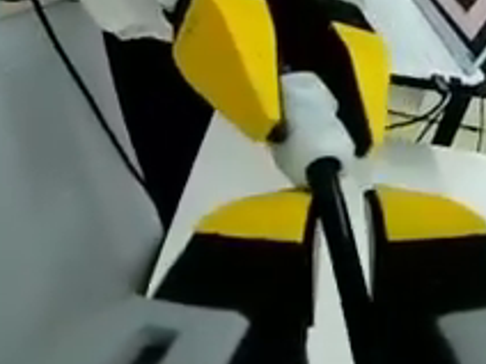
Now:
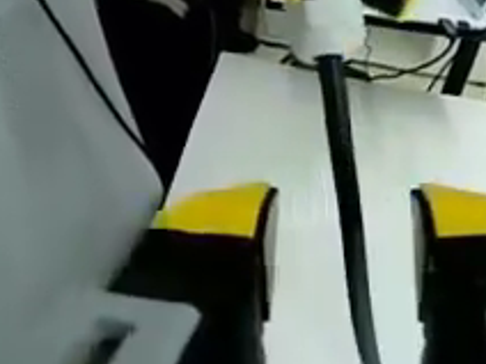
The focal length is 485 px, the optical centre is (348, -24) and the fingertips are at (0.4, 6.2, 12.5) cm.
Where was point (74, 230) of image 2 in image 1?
[79, 267]
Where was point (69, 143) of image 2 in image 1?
[77, 184]
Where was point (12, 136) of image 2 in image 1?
[27, 177]
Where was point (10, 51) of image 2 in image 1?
[27, 98]
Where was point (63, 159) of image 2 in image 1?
[70, 200]
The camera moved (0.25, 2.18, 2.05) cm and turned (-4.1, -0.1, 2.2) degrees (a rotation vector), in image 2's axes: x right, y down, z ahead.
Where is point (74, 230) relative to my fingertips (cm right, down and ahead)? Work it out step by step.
Match in image 1: (79, 267)
Lens distortion: too large to triangulate
Depth by eye ≈ 26.7 cm
Right of the camera ≈ -19.3 cm
Down from the camera ≈ 17.9 cm
From the fingertips = (right, down, depth) - fingertips = (-19.3, 17.9, 26.7) - (0.4, 6.2, 12.5) = (-19.7, 11.7, 14.2) cm
Would closing now pinch that exact spot? no
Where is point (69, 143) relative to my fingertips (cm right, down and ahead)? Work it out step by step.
Match in image 1: (77, 184)
Lens distortion: too large to triangulate
Depth by eye ≈ 28.7 cm
Right of the camera ≈ -19.7 cm
Down from the camera ≈ 11.8 cm
From the fingertips = (right, down, depth) - fingertips = (-19.7, 11.8, 28.7) - (0.4, 6.2, 12.5) = (-20.1, 5.6, 16.2) cm
Would closing now pinch that exact spot? no
